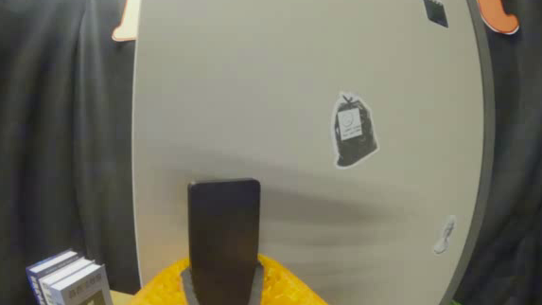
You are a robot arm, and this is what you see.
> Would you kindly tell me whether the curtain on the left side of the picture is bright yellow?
No, the curtain on the left is dark, close to black.
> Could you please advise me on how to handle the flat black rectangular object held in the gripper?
Please keep a steady, gentle grip on its sides so that it doesn't slip or get scratched.
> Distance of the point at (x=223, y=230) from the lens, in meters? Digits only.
0.123
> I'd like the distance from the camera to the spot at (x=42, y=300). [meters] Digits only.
0.440
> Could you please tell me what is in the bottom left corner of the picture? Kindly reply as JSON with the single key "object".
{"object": "books"}
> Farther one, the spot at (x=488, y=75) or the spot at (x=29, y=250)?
spot at (x=29, y=250)
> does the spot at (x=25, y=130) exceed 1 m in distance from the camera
no
